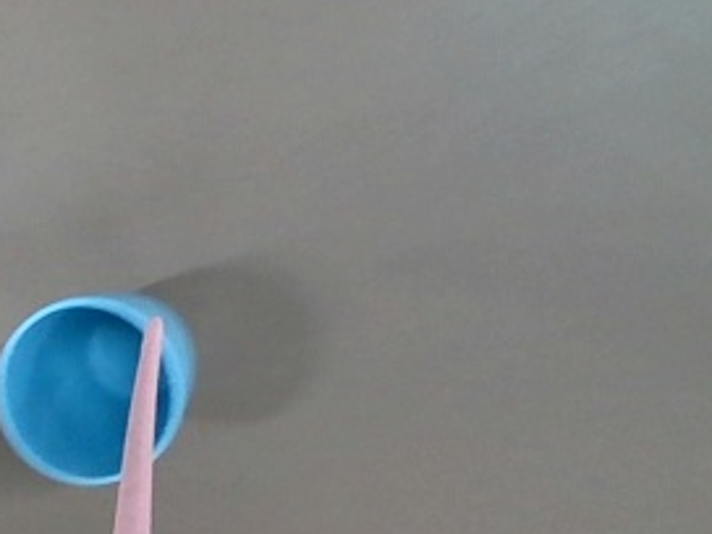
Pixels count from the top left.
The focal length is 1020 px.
Could you estimate how far the surface at (247, 530) is from the camera? Report lengths in cm. Answer in JSON.
Answer:
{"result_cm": 51.7}
What is the distance between the camera and the surface at (111, 24)? Report lengths in cm. Answer in JSON.
Answer:
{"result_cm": 49.3}
What's the z-distance of the surface at (660, 218) from the camera? Report lengths in cm. Answer in JSON.
Answer:
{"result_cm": 50.7}
Please estimate how far the surface at (111, 24) lies from the surface at (417, 100). Report lengths in cm. Answer in JSON.
Answer:
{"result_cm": 15.1}
depth from camera for the surface at (624, 420)
Report lengths in cm. Answer in JSON.
Answer:
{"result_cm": 51.5}
Compute the norm of the vector from the surface at (17, 184) to the surface at (247, 530). Report lengths in cm. Answer in JSON.
Answer:
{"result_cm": 21.4}
What's the distance to the surface at (17, 184) from the camera position? Report lengths in cm. Answer in JSON.
Answer:
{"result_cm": 49.9}
